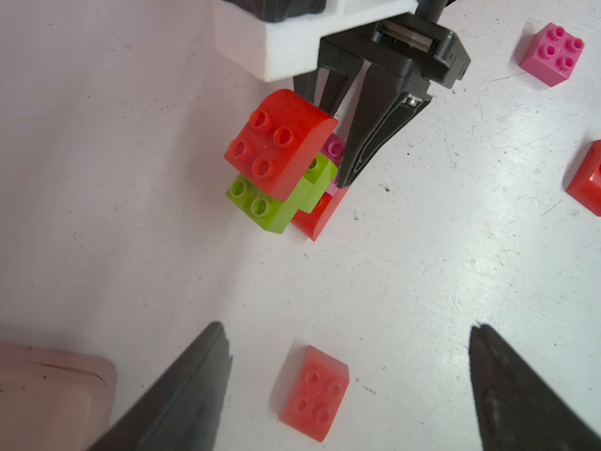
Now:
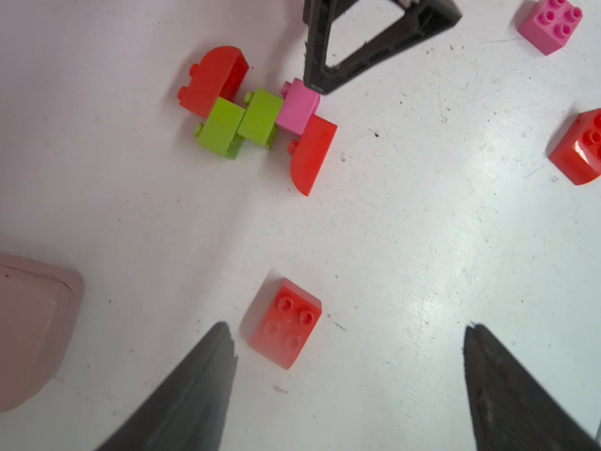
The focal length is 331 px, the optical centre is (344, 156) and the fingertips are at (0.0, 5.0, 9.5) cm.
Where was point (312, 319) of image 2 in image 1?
[340, 389]
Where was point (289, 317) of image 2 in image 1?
[317, 390]
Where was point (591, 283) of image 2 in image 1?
out of view
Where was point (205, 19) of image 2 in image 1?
[211, 98]
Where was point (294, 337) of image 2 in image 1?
[324, 410]
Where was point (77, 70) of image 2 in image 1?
[96, 163]
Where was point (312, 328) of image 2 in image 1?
[341, 398]
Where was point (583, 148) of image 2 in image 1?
[600, 179]
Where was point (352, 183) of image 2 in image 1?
[368, 241]
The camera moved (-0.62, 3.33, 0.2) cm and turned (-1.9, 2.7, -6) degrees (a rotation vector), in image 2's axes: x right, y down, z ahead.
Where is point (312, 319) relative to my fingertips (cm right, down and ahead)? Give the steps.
In image 1: (340, 389)
Lens distortion: small
Without the rotation = (340, 389) rotated by (1.9, -2.7, 6) degrees = (301, 371)
Disparity in y = 371 - 319 = 52 px
Pixels from centre = 371 - 156 = 215 px
Depth = (focal length · move down - pixels from centre · move ahead) / disparity = (331 · 3.33 - 215 · 0.2) / 52 = (1102.23 - 43) / 52 = 1059.23 / 52 = 20.4 cm
Right of the camera ≈ -1.9 cm
Down from the camera ≈ 9.4 cm
Offset = (right, down, depth) - fingertips = (-1.9, 9.4, 20.4) - (0.0, 5.0, 9.5) = (-1.9, 4.4, 10.9) cm
Between the fingers? no
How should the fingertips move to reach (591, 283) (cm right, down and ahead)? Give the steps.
In image 1: out of view, so can't triangulate
Estimated depth ≈ 26.1 cm
Right of the camera ≈ 19.5 cm
Down from the camera ≈ 9.4 cm
Offset = (right, down, depth) - fingertips = (19.5, 9.4, 26.1) - (0.0, 5.0, 9.5) = (19.5, 4.4, 16.6) cm
Between the fingers? no
